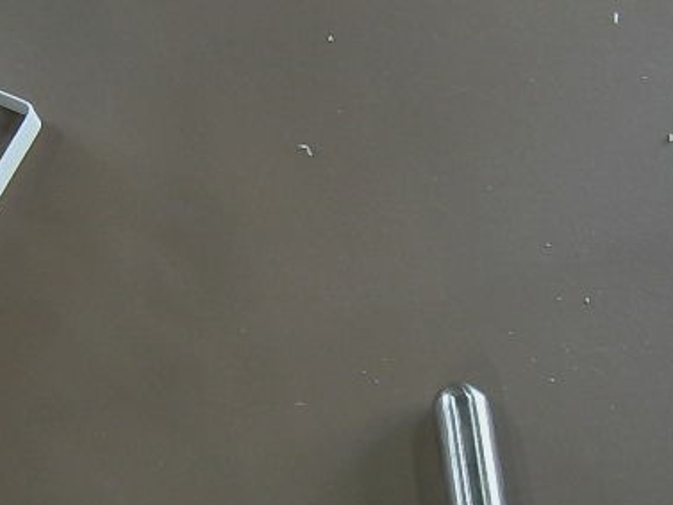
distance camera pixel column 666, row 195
40.3 cm
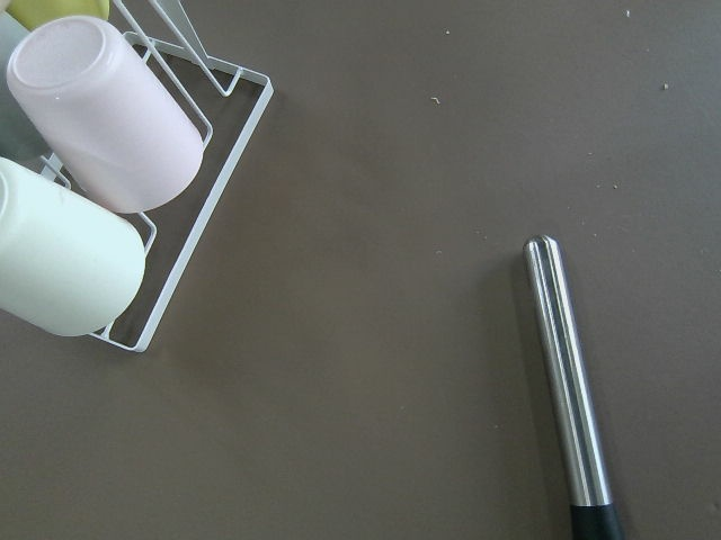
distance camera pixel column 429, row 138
40.1 cm
